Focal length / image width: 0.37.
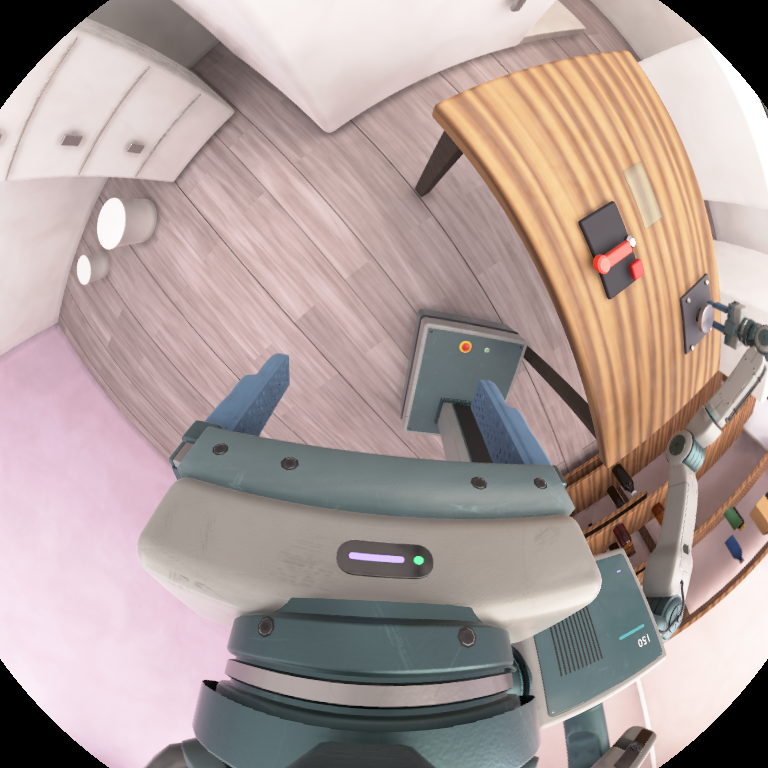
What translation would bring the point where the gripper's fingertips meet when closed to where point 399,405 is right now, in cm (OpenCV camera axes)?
(8.2, 11.5, 133.2)

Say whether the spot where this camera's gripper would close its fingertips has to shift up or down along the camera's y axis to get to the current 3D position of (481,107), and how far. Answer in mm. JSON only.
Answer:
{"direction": "up", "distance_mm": 443}

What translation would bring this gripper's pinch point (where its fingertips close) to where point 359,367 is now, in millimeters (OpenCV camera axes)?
(-120, -80, 1231)

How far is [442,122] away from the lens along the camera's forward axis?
0.319 m

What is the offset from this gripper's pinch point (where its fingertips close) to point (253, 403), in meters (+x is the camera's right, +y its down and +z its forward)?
(-0.055, 0.010, -0.052)

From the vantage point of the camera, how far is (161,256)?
1.090 m

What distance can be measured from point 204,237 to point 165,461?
1782 millimetres

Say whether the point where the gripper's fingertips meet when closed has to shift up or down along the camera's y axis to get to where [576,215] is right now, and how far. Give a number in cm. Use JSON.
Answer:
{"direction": "up", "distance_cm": 29.6}

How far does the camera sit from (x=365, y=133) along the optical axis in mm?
868

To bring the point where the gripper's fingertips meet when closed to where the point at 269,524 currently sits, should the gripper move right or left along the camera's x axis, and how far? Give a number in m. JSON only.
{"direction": "left", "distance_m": 0.023}

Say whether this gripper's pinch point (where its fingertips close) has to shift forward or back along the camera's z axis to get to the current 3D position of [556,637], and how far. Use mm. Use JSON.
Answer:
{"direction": "forward", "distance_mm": 66}

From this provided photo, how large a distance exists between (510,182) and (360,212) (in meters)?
0.861

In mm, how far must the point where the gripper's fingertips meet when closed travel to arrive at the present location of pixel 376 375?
1252

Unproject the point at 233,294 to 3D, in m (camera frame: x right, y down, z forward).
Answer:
(-0.737, -0.438, 1.214)

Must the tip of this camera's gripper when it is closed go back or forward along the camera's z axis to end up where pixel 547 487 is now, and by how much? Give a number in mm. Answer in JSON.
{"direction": "back", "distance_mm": 93}

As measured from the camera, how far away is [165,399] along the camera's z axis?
4.995 feet

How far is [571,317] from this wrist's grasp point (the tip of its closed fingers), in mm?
475

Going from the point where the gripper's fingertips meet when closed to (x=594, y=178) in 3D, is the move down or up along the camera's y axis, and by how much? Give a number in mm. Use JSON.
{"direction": "up", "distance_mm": 371}

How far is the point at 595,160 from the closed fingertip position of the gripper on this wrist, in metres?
0.575

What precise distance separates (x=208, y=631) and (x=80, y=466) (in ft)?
4.823
